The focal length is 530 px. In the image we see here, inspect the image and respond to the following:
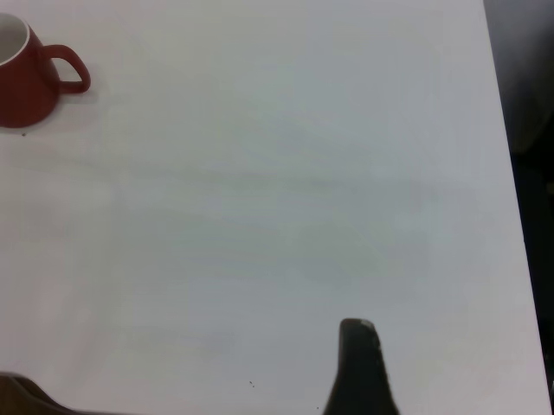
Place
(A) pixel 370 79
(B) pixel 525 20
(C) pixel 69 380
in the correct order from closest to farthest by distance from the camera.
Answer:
(C) pixel 69 380, (A) pixel 370 79, (B) pixel 525 20

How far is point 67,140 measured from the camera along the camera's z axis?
22.10 inches

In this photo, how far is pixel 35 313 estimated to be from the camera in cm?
47.5

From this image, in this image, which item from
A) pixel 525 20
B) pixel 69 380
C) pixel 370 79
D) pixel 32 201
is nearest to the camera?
pixel 69 380

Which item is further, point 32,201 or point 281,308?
point 32,201

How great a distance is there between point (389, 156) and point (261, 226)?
0.521ft

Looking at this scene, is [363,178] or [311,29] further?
[311,29]

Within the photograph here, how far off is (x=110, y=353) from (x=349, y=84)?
38.2 cm

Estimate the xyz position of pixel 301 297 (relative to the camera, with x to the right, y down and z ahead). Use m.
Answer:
(0.027, 0.080, 0.486)

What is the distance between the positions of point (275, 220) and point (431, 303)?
16.6 centimetres

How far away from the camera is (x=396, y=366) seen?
1.506ft

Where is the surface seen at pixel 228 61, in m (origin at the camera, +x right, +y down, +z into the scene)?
(-0.052, -0.176, 0.617)

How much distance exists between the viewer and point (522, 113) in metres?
0.948

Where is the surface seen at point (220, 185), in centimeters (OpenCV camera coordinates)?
(-5.3, -2.7, 54.0)

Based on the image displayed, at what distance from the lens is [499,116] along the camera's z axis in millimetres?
588

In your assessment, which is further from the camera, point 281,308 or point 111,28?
point 111,28

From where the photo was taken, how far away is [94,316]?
475 millimetres

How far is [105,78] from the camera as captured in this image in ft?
1.973

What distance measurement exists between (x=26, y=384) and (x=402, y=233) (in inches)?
14.33

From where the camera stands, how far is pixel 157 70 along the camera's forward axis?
608mm

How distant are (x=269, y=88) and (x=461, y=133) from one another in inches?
8.55

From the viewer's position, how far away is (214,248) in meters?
0.507

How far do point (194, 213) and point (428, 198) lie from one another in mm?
237
